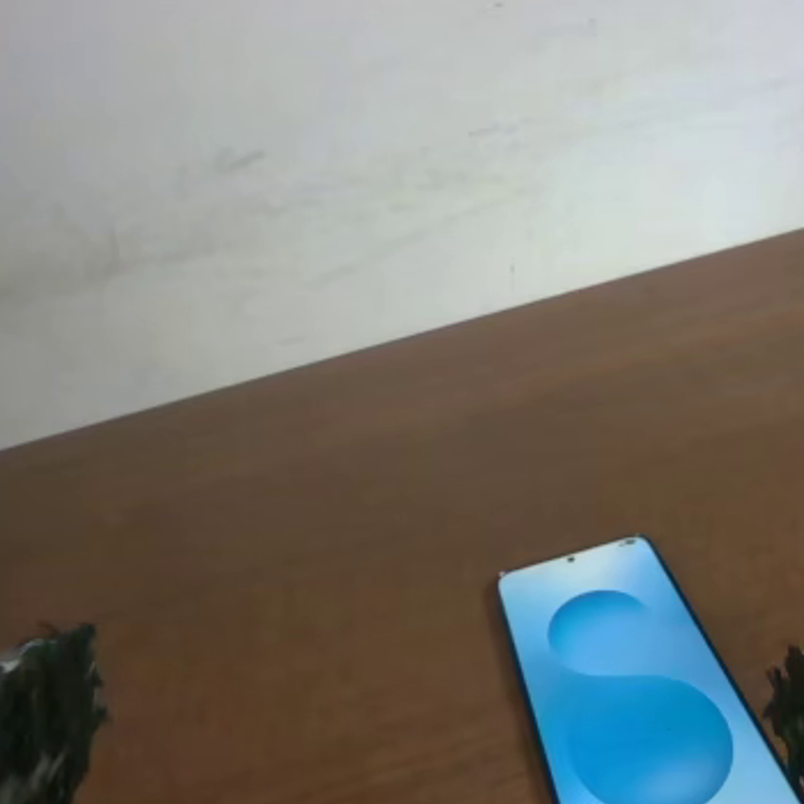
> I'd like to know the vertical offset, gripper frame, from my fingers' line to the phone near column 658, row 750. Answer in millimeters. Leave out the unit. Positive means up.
-149
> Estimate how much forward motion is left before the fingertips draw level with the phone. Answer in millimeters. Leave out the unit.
113
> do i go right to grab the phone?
yes
